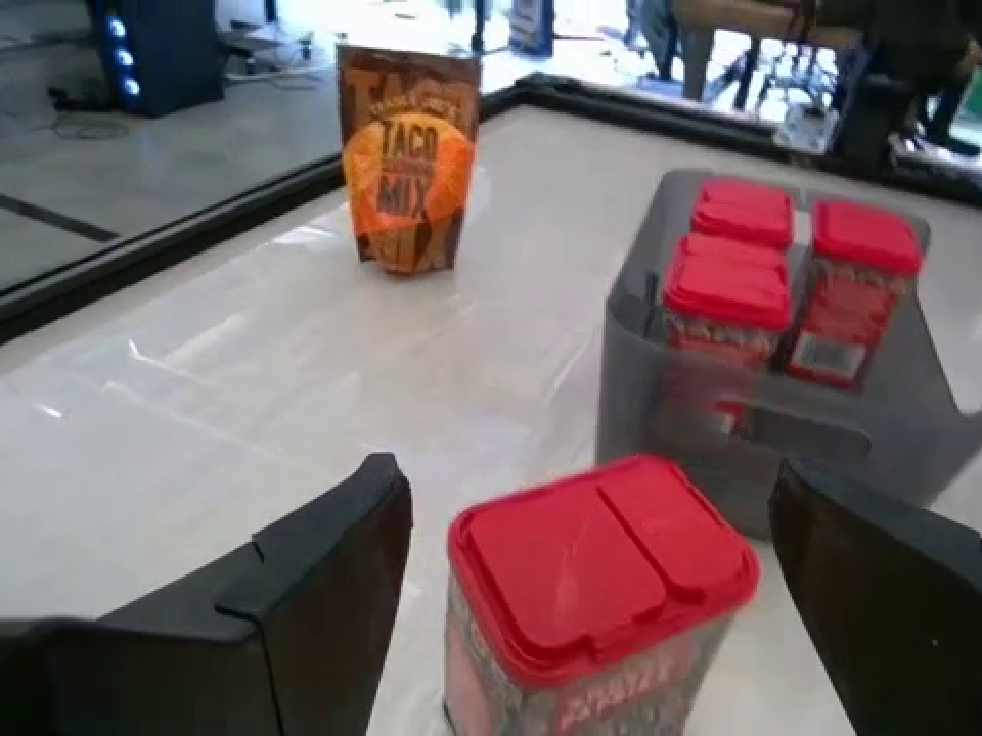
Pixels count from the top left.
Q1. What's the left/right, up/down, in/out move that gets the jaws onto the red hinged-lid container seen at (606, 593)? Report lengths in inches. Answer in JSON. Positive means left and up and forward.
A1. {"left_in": -0.3, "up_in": -1.5, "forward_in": 0.9}

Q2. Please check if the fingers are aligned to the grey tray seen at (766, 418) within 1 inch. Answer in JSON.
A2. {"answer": false}

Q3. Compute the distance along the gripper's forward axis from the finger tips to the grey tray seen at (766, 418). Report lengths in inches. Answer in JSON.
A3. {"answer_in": 4.9}

